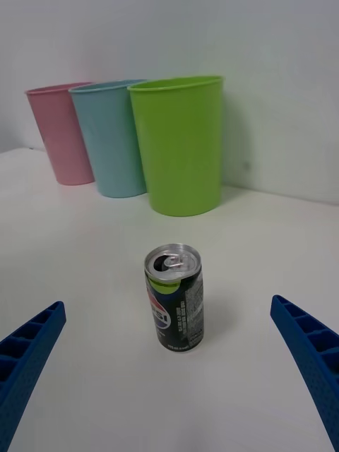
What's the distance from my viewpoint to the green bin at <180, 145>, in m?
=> 0.454 meters
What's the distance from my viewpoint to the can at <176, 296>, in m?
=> 0.241 meters
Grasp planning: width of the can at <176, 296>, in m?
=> 0.051 meters
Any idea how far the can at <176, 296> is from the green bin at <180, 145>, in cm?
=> 28.8 centimeters
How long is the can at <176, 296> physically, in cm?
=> 11.3 centimeters
